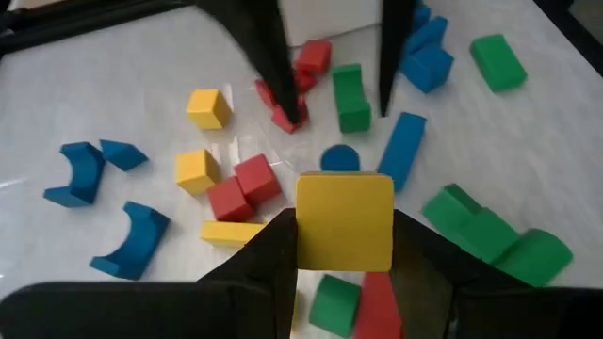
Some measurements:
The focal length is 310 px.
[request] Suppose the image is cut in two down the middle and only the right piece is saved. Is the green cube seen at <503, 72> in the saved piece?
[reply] Yes.
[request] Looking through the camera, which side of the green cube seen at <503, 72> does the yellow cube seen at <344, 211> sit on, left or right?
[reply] Left.
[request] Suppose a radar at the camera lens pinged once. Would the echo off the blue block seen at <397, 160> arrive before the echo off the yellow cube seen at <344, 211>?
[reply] No.
